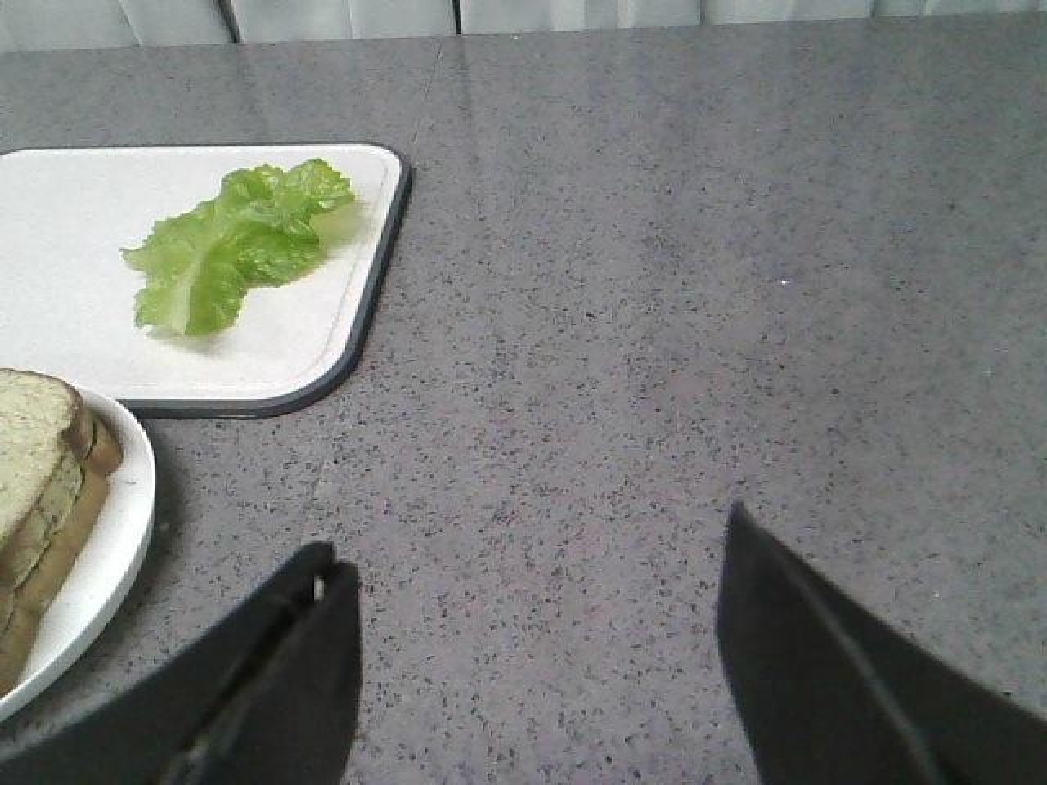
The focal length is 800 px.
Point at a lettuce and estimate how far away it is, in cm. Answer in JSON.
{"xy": [249, 237], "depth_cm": 45.4}
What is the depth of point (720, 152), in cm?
52.7
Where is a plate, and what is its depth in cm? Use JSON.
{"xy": [92, 592], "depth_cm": 31.9}
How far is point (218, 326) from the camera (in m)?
0.423
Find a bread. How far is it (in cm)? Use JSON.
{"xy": [59, 453], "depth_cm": 32.7}
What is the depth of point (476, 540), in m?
0.333
